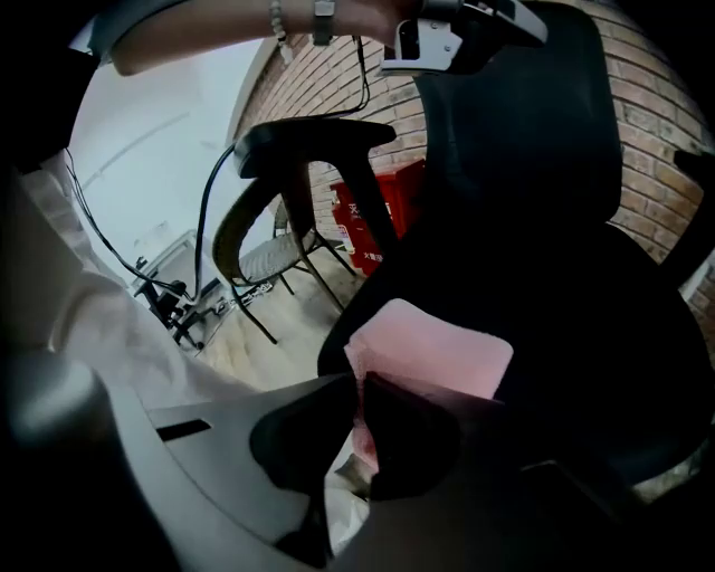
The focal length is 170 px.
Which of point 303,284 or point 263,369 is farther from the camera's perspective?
point 303,284

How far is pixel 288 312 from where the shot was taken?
107.0 cm

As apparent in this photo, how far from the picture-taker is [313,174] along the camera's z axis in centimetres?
108.9

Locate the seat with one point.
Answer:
(604, 336)

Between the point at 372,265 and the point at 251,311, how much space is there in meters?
1.054

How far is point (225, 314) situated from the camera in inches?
54.47

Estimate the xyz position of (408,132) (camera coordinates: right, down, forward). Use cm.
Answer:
(19.5, -61.3, 53.2)

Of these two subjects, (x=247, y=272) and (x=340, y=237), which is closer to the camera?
(x=247, y=272)

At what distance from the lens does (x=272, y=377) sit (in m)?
0.734

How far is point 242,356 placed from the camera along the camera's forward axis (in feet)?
2.944

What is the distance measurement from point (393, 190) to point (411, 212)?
11.4 cm

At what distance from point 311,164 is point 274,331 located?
1161 mm

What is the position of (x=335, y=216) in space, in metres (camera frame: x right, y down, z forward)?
(-0.135, -0.382, 0.903)

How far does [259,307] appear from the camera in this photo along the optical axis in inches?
48.63

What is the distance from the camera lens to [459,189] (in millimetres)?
326

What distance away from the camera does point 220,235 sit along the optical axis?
39.4 cm

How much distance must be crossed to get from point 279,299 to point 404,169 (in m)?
1.158

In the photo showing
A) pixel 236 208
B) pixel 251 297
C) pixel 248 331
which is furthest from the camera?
pixel 251 297
